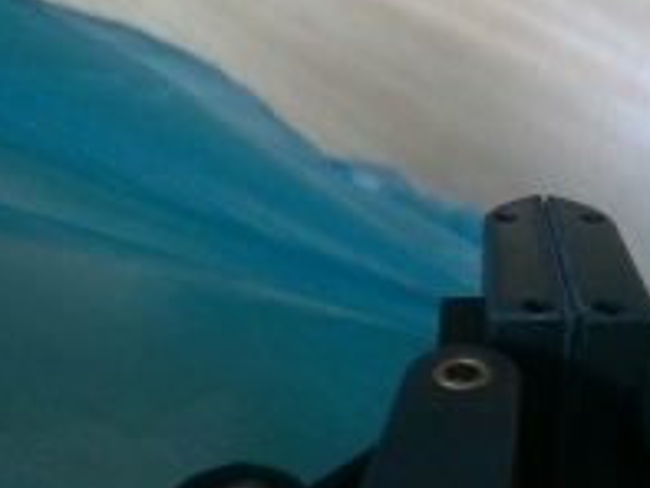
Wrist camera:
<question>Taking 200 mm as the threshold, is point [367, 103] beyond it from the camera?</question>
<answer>yes</answer>
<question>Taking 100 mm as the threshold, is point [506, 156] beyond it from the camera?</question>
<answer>yes</answer>
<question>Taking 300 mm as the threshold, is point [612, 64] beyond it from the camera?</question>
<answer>no</answer>
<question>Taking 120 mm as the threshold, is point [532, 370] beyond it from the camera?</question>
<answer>no</answer>
